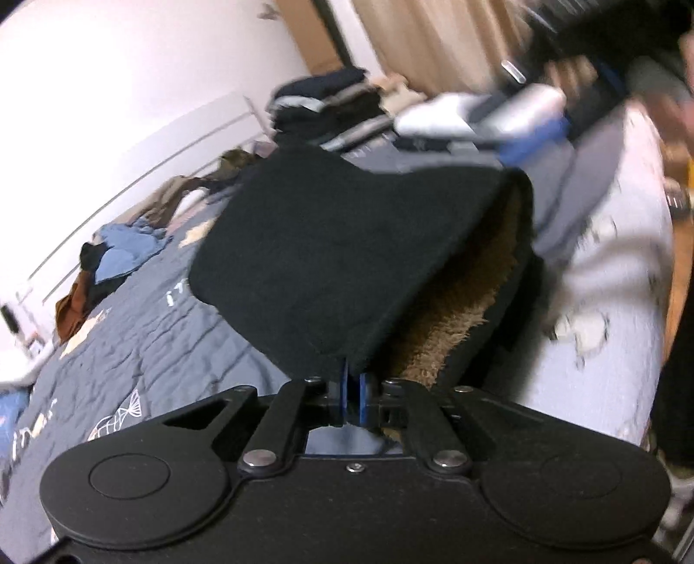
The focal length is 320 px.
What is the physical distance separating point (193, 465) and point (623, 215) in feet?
1.410

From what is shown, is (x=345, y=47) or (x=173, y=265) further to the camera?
(x=345, y=47)

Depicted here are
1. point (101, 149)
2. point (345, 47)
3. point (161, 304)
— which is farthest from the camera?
point (345, 47)

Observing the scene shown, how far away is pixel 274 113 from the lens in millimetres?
969

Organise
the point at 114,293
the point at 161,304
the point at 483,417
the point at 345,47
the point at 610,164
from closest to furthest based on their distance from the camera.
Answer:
the point at 483,417 → the point at 610,164 → the point at 161,304 → the point at 114,293 → the point at 345,47

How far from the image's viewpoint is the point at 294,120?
0.936m

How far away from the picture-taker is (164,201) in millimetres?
1358

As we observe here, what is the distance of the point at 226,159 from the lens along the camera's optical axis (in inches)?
55.06

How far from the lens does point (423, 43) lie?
127.1cm

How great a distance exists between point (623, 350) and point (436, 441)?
21.1 centimetres

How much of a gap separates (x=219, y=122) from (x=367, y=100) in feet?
3.937

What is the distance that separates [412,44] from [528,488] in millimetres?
1843

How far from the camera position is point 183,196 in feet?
4.753

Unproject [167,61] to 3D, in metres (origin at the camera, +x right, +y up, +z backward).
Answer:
(-1.136, 1.355, -1.351)

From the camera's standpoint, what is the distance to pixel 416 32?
4.102 ft

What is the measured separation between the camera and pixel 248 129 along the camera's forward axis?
176.6 centimetres

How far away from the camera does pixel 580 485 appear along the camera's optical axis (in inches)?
1.67

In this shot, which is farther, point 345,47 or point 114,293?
point 345,47

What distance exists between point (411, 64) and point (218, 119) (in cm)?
115.9

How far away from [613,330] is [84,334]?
1.101m

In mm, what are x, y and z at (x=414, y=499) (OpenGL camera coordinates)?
(10, -38, -48)

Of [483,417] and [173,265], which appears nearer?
[483,417]

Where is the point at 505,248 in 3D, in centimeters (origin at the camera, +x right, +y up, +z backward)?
(9.3, 2.3, -18.5)
